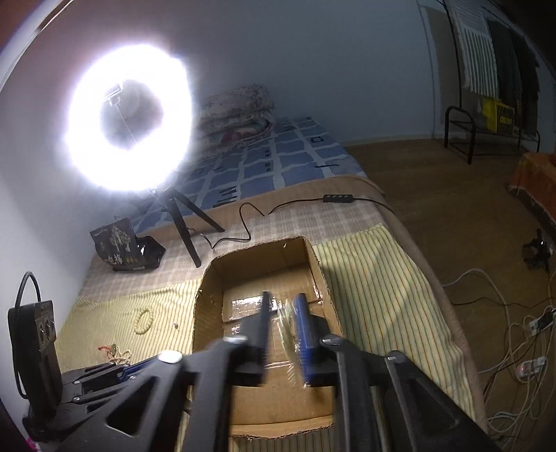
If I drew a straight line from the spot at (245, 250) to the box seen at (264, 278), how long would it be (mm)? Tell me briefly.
As the crow flies, the spot at (245, 250) to the box seen at (264, 278) is 61 mm.
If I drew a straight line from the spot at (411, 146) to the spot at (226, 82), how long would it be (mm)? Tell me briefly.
As the crow flies, the spot at (411, 146) to the spot at (226, 82) is 1504 mm.
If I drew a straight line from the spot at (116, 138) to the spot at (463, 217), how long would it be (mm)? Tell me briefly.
As the crow flies, the spot at (116, 138) to the spot at (463, 217) is 1301 mm.
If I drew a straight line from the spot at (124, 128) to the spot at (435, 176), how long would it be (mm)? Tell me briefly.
As the crow flies, the spot at (124, 128) to the spot at (435, 176) is 1473 mm.
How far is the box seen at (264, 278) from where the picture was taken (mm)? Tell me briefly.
The camera is separated from the box seen at (264, 278) by 362 mm.
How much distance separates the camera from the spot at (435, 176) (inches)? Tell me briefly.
The distance between the lens and the spot at (435, 176) is 40.4 in.
